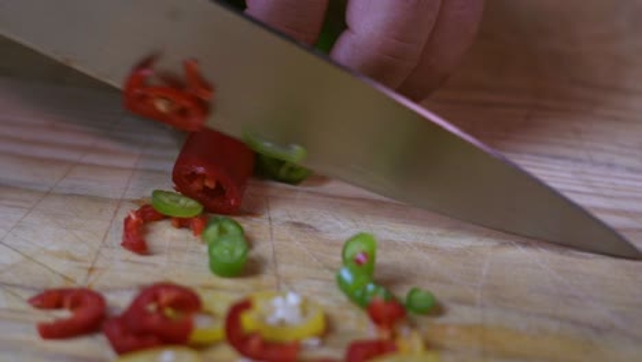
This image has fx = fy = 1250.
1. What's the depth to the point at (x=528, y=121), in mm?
333 mm, roughly.
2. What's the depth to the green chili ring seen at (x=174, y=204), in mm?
266 mm, roughly.
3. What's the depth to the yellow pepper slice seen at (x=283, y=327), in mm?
236 mm, roughly.
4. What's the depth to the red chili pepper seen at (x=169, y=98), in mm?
257 mm, roughly.
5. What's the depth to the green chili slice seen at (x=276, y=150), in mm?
265 mm, roughly.
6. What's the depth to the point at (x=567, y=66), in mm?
359 mm, roughly.
